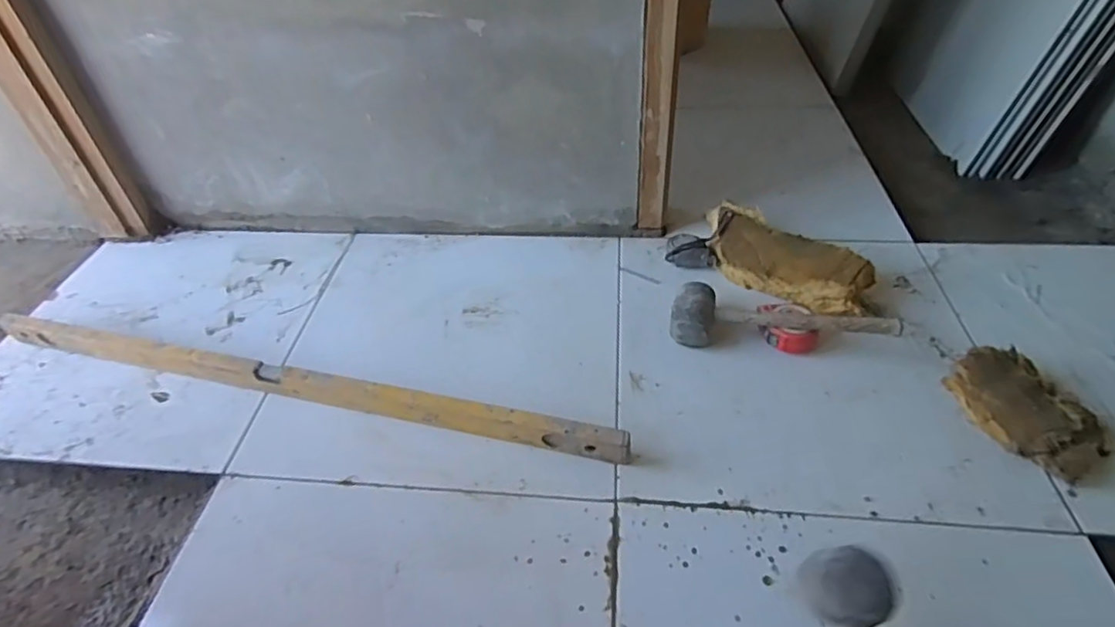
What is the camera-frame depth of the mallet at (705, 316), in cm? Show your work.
Opposite edges: (677, 294), (900, 335)
Real size across the view ~ 31.6 cm
Size in the image = sqrt((900 - 677)**2 + (335 - 294)**2) = 227 px
Focal length ~ 600 px
Depth = focal length * real size / size in the image = 600 * 31.6 / 227 = 83.5 cm
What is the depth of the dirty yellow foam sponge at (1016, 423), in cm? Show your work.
Opposite edges: (960, 356), (1095, 469)
Real size across the view ~ 21.3 cm
Size in the image = sqrt((1095 - 960)**2 + (469 - 356)**2) = 176 px
Depth = focal length * real size / size in the image = 600 * 21.3 / 176 = 72.6 cm
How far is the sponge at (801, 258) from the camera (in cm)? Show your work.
Opposite edges: (707, 219), (876, 282)
Real size across the view ~ 28.5 cm
Size in the image = sqrt((876 - 707)**2 + (282 - 219)**2) = 180 px
Depth = focal length * real size / size in the image = 600 * 28.5 / 180 = 95.0 cm
